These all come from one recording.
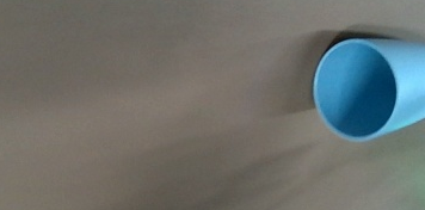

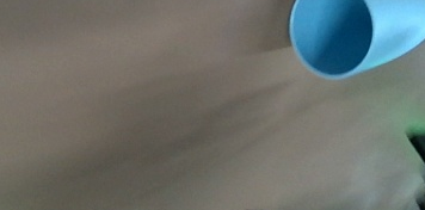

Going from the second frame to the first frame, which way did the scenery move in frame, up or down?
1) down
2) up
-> 1
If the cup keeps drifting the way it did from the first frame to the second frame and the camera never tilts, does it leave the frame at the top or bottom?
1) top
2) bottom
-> 1
